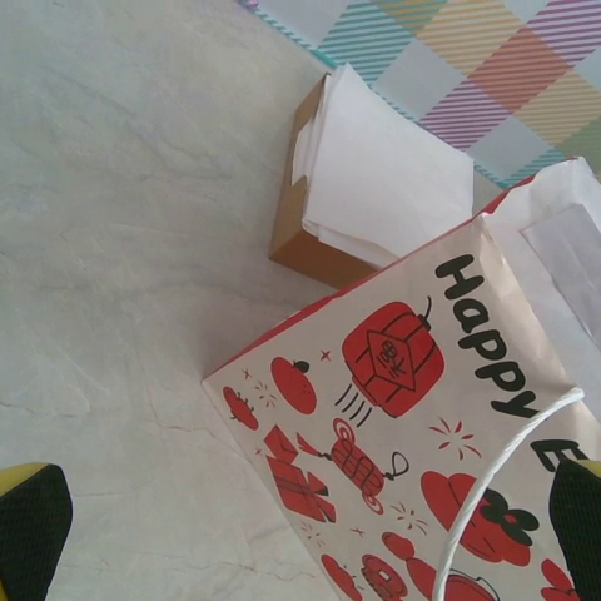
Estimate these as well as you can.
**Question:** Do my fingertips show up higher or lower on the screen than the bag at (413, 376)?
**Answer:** Lower.

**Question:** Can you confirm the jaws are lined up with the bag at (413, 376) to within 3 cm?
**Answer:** No.

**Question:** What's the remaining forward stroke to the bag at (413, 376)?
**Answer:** 11.1 cm.

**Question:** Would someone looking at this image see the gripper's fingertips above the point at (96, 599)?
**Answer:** Yes.

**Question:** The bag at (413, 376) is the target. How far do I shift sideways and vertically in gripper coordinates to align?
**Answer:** 4.7 cm right, 5.1 cm down.

